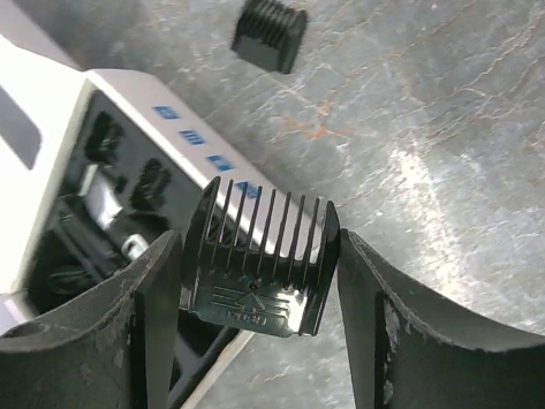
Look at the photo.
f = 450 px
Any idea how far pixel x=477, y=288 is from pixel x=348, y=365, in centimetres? 21.7
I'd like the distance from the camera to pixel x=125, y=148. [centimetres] 34.3
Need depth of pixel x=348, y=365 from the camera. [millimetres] 87
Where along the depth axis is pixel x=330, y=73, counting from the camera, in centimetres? 29.1
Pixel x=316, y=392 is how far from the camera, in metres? 0.353
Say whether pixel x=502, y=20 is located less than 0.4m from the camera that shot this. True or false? true
